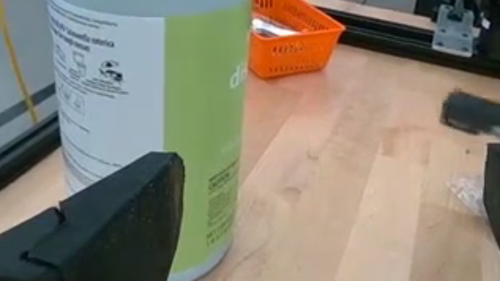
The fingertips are 8.5 inches off the tabletop.
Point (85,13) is 7.3 inches above the tabletop.
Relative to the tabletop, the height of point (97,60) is 6.4 inches.
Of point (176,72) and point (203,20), point (203,20) is higher.
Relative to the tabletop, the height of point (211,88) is 5.7 inches.
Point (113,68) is 6.3 inches above the tabletop.
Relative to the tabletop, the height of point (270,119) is 0.0 inches.
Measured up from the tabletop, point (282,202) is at 0.0 inches.
